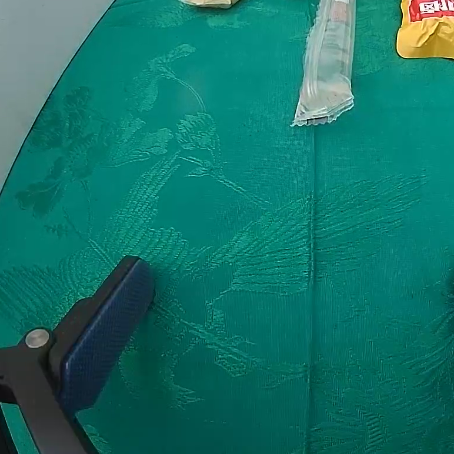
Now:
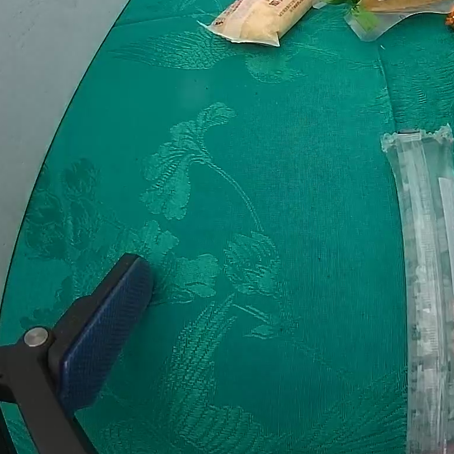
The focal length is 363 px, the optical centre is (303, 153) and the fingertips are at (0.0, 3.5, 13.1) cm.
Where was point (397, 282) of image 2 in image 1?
[305, 136]
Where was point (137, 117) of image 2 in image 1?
[124, 58]
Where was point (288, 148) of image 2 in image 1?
[232, 65]
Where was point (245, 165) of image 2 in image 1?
[199, 77]
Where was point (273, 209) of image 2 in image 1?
[216, 99]
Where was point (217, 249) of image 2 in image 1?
[172, 124]
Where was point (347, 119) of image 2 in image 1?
[278, 47]
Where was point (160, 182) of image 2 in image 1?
[137, 92]
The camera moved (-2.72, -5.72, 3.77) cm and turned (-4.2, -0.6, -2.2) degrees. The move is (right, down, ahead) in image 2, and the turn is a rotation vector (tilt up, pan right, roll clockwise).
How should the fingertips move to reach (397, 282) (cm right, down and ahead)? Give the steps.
Same point in image 1: (305, 136)
Lens distortion: large, but it mostly cancels out here
With the camera's turn undone = (305, 136) rotated by (4.2, 0.6, 2.2) degrees = (310, 109)
Parallax in y = 109 - 282 = -173 px
Pixels from centre = 109 - 153 = -44 px
Depth = (focal length * move down - pixels from centre * move ahead) / parallax = (363 * (-5.72) - (-44) * 3.77) / (-173) = (-2076.36 - (-165.88)) / (-173) = -1910.48 / (-173) = 11.0 cm
Right of the camera ≈ 3.1 cm
Down from the camera ≈ 4.2 cm
From the fingertips = (right, down, depth) - fingertips = (3.1, 4.2, 11.0) - (0.0, 3.5, 13.1) = (3.1, 0.7, -2.1) cm
Would the fingertips close on that exact spot? maybe
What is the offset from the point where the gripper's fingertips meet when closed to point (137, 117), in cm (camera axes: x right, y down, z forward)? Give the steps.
Same point in image 1: (124, 58)
Lens distortion: too large to triangulate
Estimated depth ≈ 14.7 cm
Right of the camera ≈ -7.3 cm
Down from the camera ≈ -1.6 cm
From the fingertips = (right, down, depth) - fingertips = (-7.3, -1.6, 14.7) - (0.0, 3.5, 13.1) = (-7.3, -5.1, 1.6) cm
Would the fingertips close on that exact spot? no
